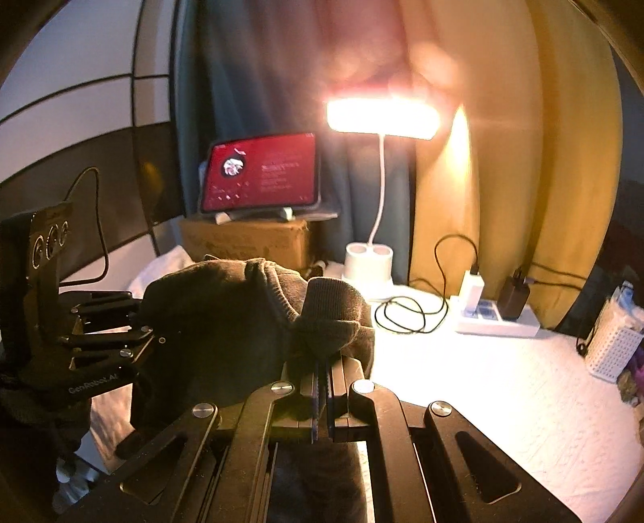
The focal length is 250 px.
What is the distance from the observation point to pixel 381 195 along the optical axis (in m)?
0.41

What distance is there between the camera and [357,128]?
308 millimetres

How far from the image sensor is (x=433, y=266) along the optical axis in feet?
1.44

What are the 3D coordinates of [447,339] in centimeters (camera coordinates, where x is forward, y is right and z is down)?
(35.7, 20.9, 10.7)

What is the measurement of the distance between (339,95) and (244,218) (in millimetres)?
290

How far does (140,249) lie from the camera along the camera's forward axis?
0.44 metres

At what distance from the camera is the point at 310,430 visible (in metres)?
0.06

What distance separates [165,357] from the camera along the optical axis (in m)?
0.14

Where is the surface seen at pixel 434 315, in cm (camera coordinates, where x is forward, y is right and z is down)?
(41.0, 20.7, 7.4)

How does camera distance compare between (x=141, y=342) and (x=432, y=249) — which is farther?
(x=432, y=249)

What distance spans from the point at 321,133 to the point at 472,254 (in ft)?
1.17

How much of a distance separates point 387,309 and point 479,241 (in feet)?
0.67

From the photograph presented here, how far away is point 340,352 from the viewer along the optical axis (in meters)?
0.10

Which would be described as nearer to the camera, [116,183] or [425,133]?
[425,133]

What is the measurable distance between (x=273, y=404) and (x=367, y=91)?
41.2 cm

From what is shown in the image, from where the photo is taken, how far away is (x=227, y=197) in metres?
0.45

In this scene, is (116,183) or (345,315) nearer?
(345,315)

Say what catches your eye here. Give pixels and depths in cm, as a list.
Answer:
- white tabletop (484, 382): 27.4 cm
- red-screened tablet (261, 177): 44.7 cm
- cardboard box (244, 240): 44.9 cm
- lit desk lamp (382, 117): 28.4 cm
